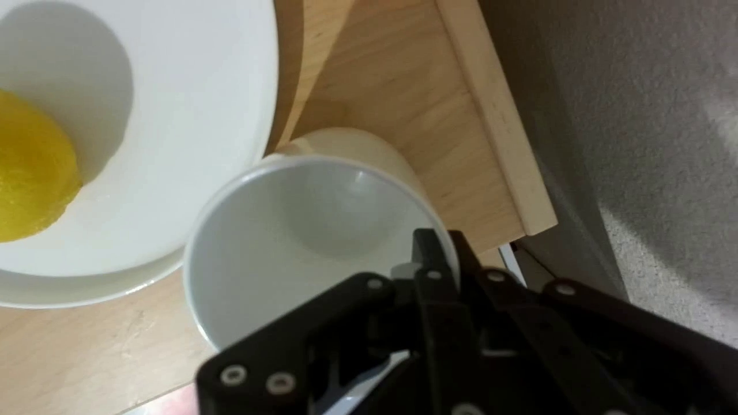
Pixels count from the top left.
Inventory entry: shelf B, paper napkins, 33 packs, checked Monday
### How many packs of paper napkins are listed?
33 packs

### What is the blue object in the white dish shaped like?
It's yellow, not blue, and looks rounded.

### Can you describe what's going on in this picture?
A black gripper is at the rim of a white cup on a light wooden surface. Beside the cup is a white dish with a rounded yellow object in it. A rough grey surface is visible on the right.

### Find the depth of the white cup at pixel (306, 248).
21.7 cm.

